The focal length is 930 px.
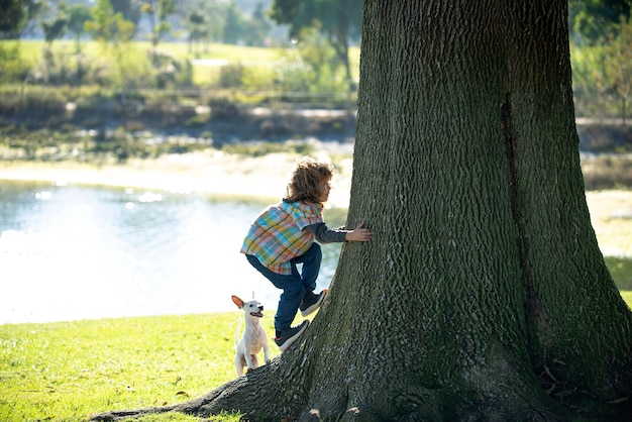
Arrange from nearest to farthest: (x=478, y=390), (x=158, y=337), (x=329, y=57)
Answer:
1. (x=478, y=390)
2. (x=158, y=337)
3. (x=329, y=57)

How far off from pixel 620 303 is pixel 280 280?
7.90 feet

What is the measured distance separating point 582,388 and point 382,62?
8.33 ft

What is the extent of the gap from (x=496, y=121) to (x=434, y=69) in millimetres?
538

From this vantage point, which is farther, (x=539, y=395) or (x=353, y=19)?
(x=353, y=19)

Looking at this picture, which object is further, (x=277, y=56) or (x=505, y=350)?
(x=277, y=56)

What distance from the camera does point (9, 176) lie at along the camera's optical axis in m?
34.3

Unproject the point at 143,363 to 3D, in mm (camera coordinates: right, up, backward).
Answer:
(-1842, -1637, -9914)

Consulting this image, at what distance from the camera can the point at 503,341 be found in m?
5.96

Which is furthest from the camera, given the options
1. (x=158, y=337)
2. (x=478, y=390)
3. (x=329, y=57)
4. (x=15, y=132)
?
(x=329, y=57)

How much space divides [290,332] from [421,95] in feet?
6.68

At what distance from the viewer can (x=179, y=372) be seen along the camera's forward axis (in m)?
9.45

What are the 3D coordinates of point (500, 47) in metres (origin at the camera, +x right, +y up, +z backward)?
(1.22, 1.08, -6.14)

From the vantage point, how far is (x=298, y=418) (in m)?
6.23

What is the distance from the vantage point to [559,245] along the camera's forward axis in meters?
6.20

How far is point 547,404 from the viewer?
19.1 ft

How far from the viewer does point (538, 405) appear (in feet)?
18.9

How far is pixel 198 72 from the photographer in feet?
204

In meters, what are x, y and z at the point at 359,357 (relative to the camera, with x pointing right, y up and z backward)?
(0.29, -0.96, -6.04)

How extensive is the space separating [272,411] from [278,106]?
37.3 meters

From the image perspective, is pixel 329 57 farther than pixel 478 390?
Yes

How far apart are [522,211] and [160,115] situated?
3816cm

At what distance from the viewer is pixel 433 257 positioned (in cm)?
605
